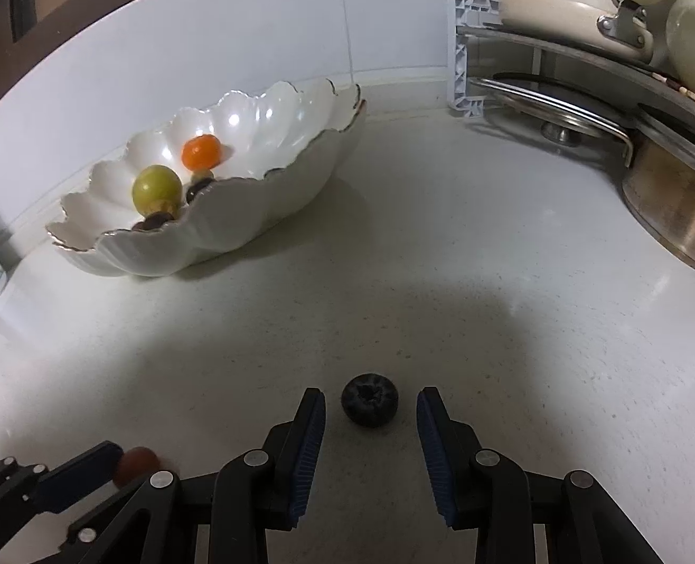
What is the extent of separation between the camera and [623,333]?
0.131m

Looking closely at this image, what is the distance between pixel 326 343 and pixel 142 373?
0.364ft

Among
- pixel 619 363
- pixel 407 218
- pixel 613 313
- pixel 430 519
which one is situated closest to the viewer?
pixel 430 519

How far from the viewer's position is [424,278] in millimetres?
177

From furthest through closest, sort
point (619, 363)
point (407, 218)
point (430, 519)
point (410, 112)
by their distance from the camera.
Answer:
point (410, 112) > point (407, 218) > point (619, 363) > point (430, 519)

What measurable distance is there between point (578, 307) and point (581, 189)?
15.8cm

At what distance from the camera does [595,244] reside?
0.183 metres

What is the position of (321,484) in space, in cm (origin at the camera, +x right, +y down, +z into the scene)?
(-1.1, 7.8, 10.9)

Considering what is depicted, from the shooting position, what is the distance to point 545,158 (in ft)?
0.919

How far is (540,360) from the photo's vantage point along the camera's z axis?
13.2cm

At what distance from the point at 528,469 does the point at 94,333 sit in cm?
27.6

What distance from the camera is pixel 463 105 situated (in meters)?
0.353

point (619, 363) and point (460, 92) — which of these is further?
point (460, 92)

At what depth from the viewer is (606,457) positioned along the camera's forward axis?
0.299ft

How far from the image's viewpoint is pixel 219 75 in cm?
31.6

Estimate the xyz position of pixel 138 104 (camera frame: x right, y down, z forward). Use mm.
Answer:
(-264, -228, 302)

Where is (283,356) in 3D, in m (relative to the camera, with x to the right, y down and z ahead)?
(-0.031, 0.036, 0.153)

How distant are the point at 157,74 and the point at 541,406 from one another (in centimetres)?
47.5

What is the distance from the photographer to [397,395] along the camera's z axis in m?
0.122

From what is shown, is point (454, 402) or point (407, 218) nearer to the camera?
point (454, 402)

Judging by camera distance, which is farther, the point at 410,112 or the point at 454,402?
the point at 410,112

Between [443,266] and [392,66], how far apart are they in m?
0.331

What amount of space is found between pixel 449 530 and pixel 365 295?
0.122m
